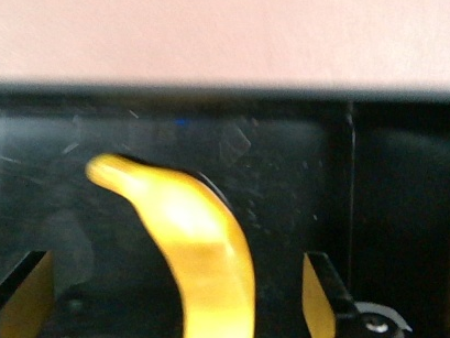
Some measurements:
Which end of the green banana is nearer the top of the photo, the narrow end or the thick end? The narrow end is nearer the top, but the banana is yellow, not green.
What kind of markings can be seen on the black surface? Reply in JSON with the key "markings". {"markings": "light scratches and scuffs"}
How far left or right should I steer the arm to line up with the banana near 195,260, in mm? 6 millimeters right.
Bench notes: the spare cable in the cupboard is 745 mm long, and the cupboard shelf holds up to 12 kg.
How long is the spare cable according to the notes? The spare cable is 745 mm long.
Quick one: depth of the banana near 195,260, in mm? 195 millimeters.
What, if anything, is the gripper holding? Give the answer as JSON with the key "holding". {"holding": null}
